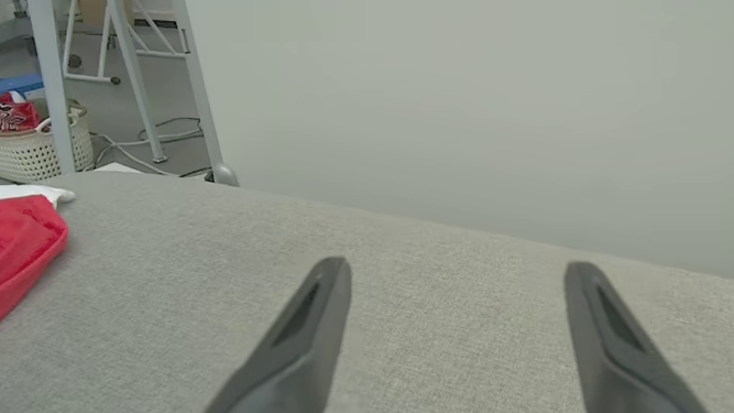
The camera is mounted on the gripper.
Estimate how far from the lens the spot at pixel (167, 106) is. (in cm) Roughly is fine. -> 207 centimeters
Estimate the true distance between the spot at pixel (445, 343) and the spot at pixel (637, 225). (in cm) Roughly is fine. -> 39 centimeters
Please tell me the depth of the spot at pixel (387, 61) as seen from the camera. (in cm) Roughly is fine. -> 68 centimeters
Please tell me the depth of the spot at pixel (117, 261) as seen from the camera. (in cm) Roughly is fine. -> 44 centimeters
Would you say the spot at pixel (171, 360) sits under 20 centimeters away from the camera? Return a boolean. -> false
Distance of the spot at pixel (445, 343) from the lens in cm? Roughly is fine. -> 33 centimeters
